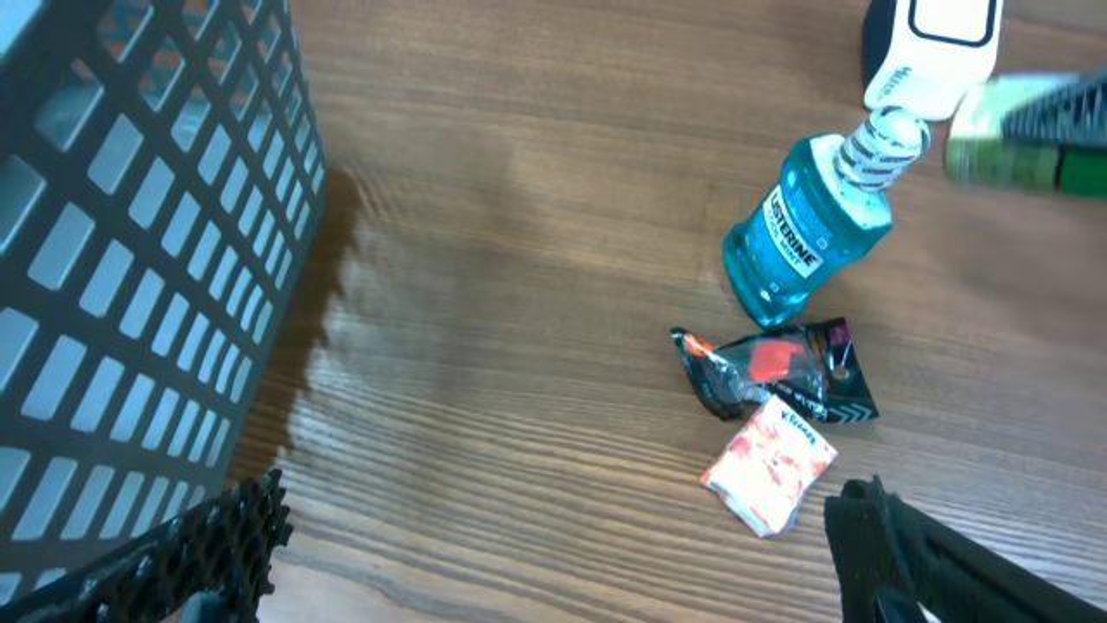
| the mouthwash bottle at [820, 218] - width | 2.7 inches. |
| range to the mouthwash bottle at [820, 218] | 12.4 inches. |
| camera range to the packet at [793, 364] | 15.0 inches. |
